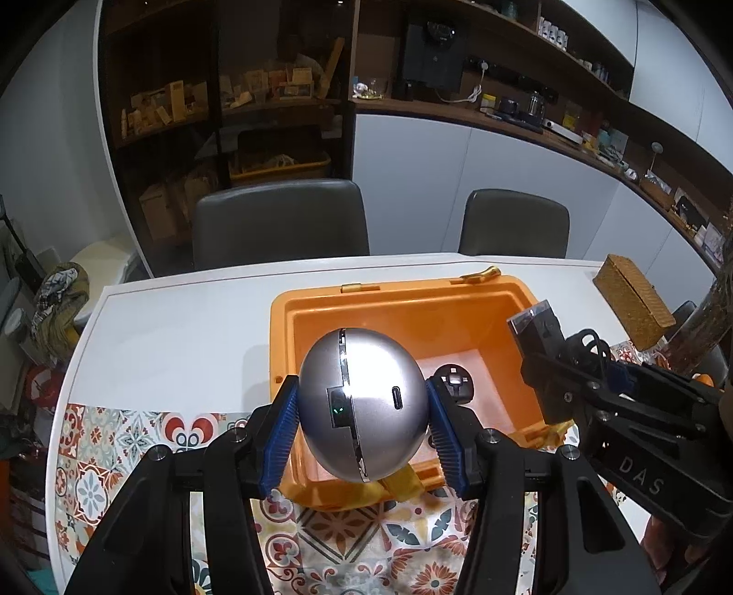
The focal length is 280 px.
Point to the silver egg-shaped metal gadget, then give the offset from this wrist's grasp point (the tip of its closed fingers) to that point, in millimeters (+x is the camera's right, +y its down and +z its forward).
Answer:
[364, 405], offset (1, -2, -35)

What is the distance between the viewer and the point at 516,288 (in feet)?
1.01

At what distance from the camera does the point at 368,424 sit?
9.4cm

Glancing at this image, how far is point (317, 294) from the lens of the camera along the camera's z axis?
27.1cm

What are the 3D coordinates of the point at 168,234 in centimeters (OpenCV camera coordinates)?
(-79.2, -31.6, 91.8)

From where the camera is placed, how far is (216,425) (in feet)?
1.00

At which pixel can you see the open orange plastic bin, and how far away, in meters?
(513, 293), 0.312 meters

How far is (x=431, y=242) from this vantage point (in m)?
1.07

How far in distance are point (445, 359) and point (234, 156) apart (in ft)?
3.60

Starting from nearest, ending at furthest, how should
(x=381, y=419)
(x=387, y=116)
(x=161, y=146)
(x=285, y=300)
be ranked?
(x=381, y=419)
(x=285, y=300)
(x=387, y=116)
(x=161, y=146)

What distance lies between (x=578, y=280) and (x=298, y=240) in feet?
2.31

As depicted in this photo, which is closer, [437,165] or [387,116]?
[387,116]

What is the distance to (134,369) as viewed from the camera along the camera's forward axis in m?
0.34

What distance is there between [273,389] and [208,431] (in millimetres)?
189

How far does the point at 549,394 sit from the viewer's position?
0.12 meters

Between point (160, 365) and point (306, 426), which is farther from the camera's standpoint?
point (160, 365)

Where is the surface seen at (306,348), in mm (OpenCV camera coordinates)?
(-64, 42, 309)

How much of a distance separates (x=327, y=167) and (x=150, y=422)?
928 mm

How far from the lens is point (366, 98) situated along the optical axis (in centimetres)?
73.9
